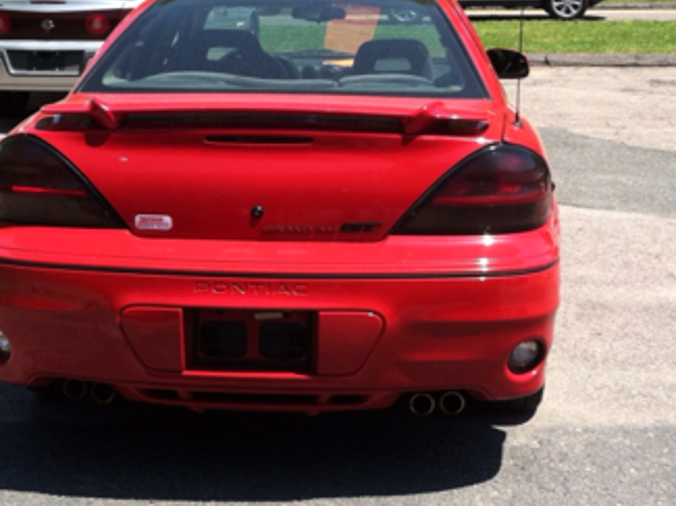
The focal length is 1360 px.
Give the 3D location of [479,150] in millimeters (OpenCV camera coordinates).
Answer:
(406, -293, 3907)

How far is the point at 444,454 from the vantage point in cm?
436

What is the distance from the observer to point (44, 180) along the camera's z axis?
3.99 metres

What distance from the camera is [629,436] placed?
177 inches

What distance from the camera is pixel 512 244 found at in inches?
154

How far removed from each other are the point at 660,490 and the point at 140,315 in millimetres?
1611

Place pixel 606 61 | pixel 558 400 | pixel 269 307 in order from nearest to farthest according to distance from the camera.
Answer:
pixel 269 307, pixel 558 400, pixel 606 61

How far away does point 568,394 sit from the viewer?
4.90 meters

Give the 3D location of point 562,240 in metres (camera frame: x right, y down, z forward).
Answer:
(1.20, -0.07, 7.30)

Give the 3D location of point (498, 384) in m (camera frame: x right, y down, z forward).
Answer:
(0.46, 0.38, 3.93)

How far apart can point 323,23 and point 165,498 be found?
1893 mm

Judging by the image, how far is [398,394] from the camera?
390 cm

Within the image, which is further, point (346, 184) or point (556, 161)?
point (556, 161)

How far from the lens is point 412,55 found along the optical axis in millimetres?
4560

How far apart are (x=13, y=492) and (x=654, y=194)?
217 inches

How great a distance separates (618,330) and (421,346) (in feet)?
7.00

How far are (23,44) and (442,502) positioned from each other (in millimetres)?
7773

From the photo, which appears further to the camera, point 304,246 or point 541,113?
point 541,113

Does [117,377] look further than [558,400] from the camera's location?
No

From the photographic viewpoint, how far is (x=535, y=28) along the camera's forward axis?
62.6ft

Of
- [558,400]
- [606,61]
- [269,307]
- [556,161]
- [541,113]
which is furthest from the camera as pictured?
[606,61]

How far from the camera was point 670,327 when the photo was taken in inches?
226

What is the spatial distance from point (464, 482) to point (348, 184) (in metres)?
1.00
